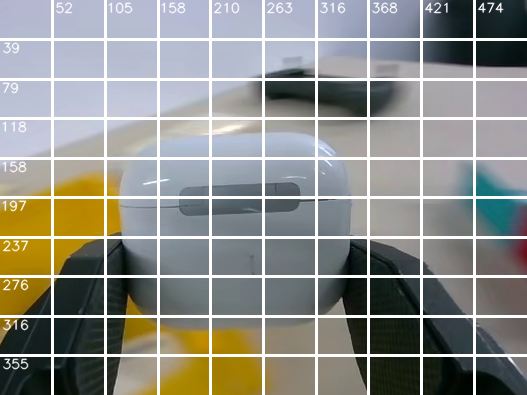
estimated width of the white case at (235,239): 50 mm
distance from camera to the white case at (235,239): 86 mm
